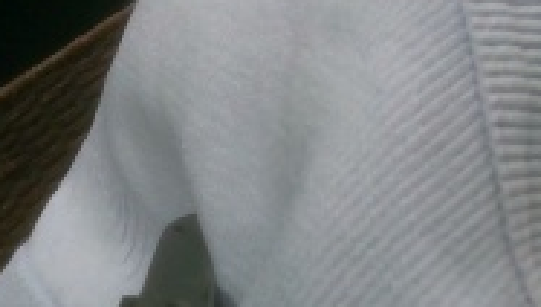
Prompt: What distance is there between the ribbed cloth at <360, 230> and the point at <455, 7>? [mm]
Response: 25 millimeters

